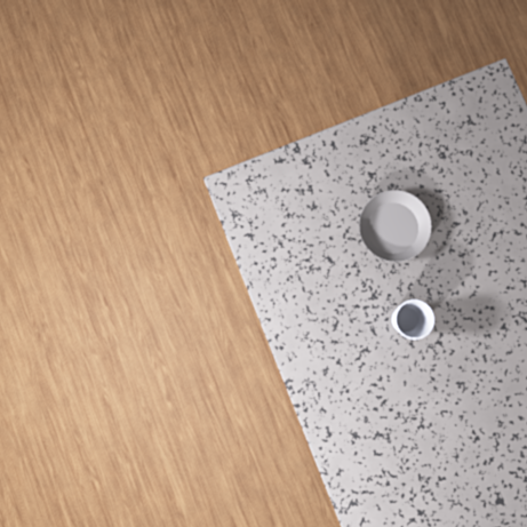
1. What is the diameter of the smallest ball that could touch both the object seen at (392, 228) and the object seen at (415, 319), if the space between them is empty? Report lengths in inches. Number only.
3
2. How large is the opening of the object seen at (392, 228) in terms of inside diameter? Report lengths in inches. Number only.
5
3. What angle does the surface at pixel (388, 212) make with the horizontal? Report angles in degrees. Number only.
0
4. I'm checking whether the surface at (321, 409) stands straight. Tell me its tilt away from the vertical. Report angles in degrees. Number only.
90
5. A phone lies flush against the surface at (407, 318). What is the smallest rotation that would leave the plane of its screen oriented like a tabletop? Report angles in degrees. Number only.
0
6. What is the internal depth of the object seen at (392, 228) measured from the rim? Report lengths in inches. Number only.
1
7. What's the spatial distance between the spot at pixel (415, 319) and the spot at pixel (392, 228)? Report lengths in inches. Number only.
7
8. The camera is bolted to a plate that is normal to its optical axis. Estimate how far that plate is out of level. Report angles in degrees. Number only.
8
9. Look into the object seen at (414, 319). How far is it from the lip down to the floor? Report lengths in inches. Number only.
3
